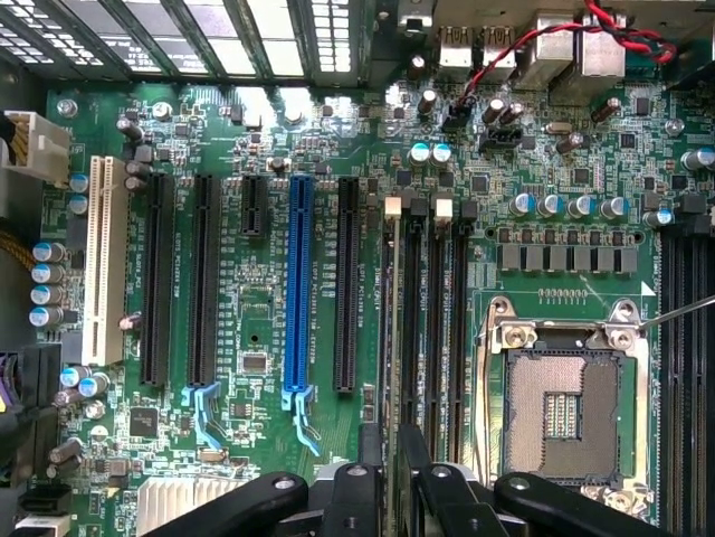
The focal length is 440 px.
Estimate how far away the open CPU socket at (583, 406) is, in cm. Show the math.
Physical size ≈ 7.8 cm
Opposite edges: (474, 403), (648, 408)
Apparent size = √((648 − 474)² + (408 − 403)²) = 174 px
Depth = focal length × physical size / apparent size = 440 × 7.8 / 174 = 19.7 cm
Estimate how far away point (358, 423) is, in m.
0.191
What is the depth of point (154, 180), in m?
0.184
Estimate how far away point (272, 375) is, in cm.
19.2
